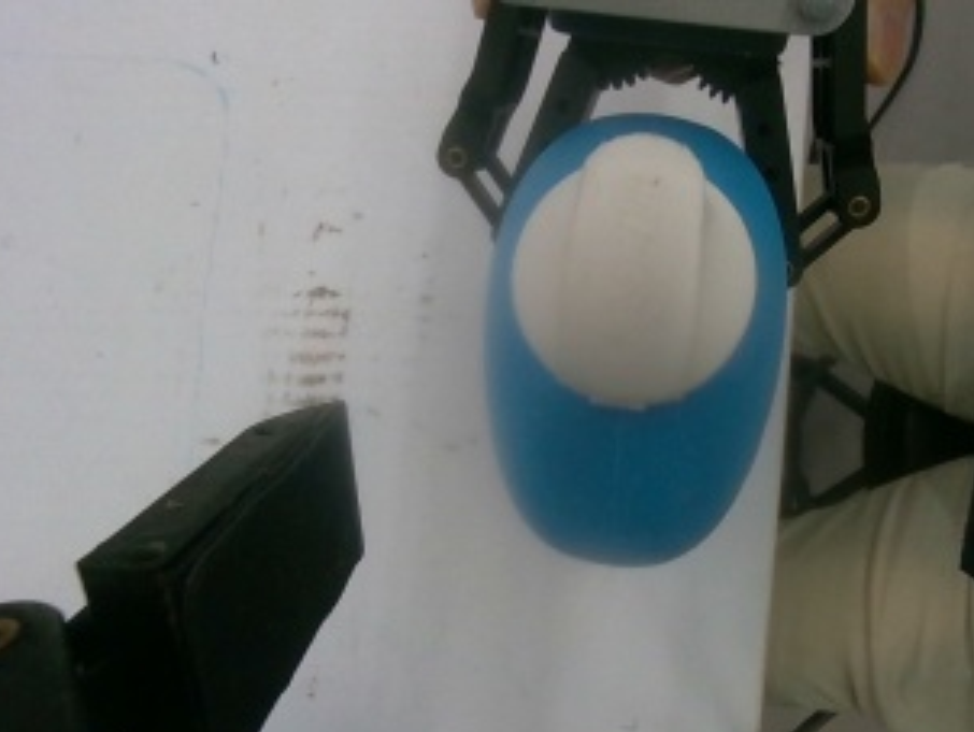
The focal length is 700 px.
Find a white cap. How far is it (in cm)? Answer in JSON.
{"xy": [643, 275], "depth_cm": 9.8}
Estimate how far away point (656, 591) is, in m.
0.345
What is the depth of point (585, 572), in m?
0.347
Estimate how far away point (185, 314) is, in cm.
36.4
